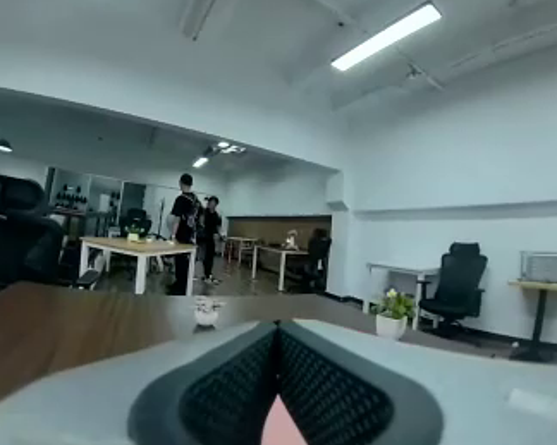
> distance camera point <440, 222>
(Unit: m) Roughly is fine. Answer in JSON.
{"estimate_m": 2.9}
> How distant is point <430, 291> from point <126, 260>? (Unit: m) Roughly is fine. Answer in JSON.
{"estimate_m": 5.3}
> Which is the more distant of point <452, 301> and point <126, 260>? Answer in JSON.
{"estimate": "point <126, 260>"}
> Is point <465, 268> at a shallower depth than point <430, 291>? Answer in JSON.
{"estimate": true}
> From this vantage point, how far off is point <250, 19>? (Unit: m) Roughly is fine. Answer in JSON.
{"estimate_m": 2.5}
